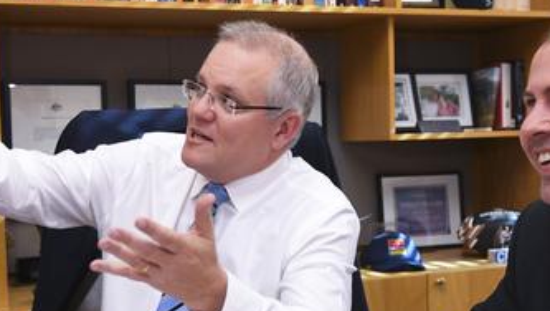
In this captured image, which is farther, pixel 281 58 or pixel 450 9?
pixel 450 9

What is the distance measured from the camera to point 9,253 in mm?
2781

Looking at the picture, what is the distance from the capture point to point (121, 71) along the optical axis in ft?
9.78

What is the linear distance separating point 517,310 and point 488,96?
73.2 inches

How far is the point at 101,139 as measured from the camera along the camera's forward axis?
6.63 ft

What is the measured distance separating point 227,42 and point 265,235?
1.31ft

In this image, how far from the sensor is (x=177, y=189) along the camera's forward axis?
1.83 metres

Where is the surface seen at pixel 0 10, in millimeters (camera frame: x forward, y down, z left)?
(2606, -410, 780)

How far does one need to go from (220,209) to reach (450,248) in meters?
1.76

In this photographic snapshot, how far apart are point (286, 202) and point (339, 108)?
153 cm

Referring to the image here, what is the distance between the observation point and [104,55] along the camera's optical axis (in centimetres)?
296

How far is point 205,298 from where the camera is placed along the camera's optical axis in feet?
4.29

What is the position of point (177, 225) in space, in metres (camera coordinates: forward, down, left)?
(1.81, 0.14, 0.20)

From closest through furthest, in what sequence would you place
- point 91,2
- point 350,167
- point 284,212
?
point 284,212
point 91,2
point 350,167

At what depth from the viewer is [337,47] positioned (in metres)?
3.25

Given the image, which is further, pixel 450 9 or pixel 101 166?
pixel 450 9

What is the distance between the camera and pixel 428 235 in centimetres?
333

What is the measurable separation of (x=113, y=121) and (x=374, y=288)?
1056mm

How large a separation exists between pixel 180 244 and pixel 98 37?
1841 mm

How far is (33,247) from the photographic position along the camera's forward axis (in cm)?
282

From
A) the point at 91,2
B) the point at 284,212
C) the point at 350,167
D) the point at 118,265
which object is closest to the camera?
the point at 118,265

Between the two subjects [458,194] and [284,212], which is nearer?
[284,212]

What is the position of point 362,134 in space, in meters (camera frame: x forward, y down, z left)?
(3.11, -0.07, -0.30)
